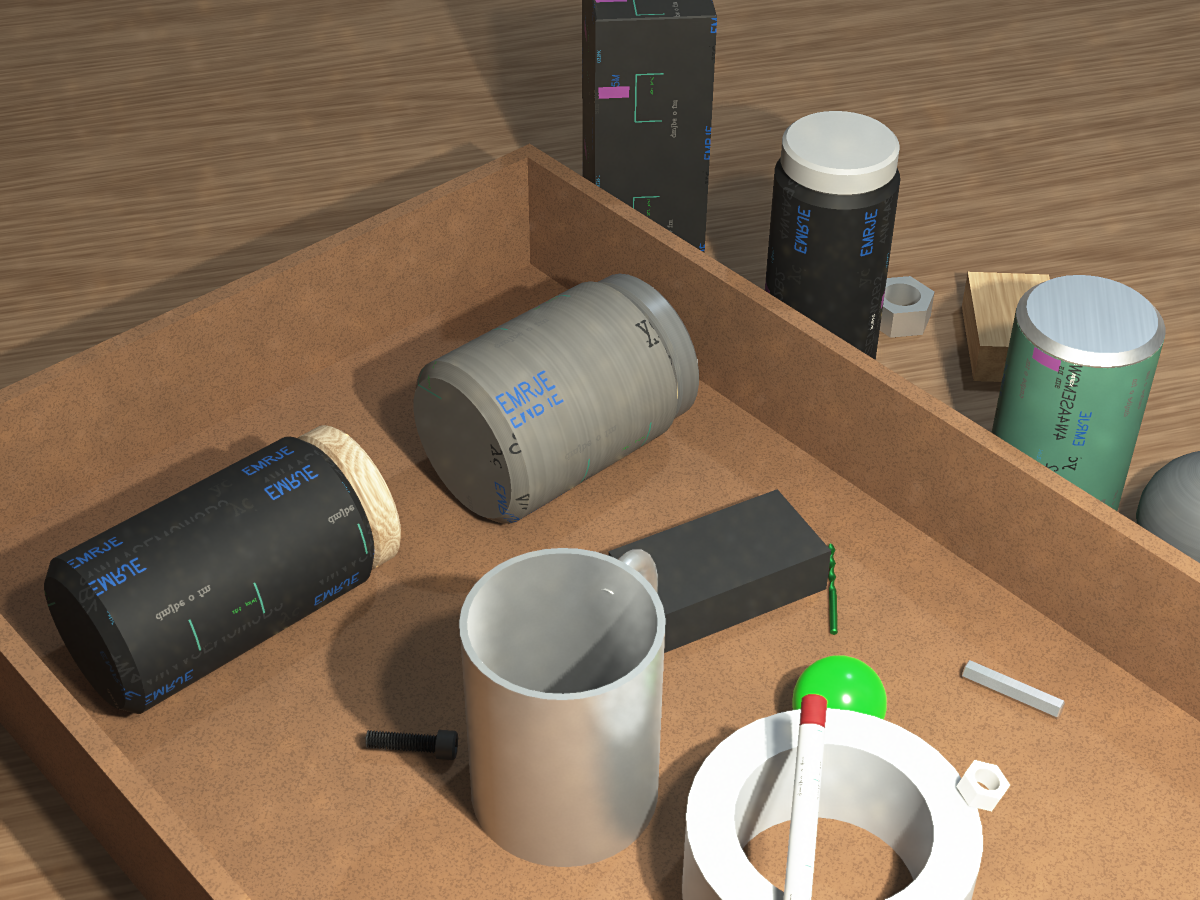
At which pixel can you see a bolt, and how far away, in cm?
[416, 742], 76.0 cm

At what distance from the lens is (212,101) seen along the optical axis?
3.839 ft

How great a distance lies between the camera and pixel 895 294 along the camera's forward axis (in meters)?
1.001

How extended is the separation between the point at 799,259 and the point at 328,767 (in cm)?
34.2

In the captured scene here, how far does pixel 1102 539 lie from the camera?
77.7 centimetres

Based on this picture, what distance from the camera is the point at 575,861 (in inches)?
28.41

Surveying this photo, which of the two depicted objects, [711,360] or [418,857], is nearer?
[418,857]

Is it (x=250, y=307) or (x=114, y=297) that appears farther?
(x=114, y=297)

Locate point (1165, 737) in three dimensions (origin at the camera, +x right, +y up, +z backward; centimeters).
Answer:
(24.5, -12.4, -77.5)

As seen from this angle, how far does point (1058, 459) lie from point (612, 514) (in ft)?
0.700

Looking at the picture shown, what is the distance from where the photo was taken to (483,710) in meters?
0.679

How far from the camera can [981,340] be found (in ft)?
3.108

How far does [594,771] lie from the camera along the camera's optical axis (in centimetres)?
68.6

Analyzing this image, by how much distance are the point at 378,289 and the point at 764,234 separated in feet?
0.797

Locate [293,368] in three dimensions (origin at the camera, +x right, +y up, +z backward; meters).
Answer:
(-0.162, 0.043, -0.944)

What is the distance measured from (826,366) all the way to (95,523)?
363 mm

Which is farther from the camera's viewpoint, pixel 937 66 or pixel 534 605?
pixel 937 66

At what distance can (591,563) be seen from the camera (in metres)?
0.712
